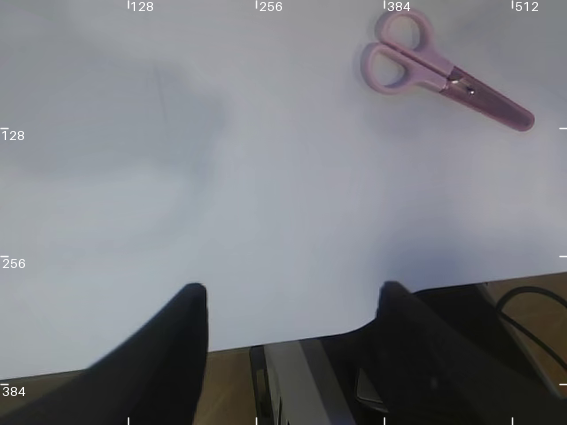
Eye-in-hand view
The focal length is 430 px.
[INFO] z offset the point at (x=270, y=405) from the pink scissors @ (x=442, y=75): 629 millimetres
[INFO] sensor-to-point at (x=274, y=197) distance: 288 millimetres
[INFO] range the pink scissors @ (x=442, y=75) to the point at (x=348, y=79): 61 millimetres
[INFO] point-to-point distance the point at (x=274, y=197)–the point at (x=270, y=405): 760 millimetres
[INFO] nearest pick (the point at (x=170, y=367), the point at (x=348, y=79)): the point at (x=170, y=367)
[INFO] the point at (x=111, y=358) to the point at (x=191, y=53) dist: 222 millimetres
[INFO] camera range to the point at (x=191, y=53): 268 millimetres
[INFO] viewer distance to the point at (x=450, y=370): 78 millimetres
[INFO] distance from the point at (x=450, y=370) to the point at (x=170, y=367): 52 millimetres
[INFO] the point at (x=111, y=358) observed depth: 81 millimetres
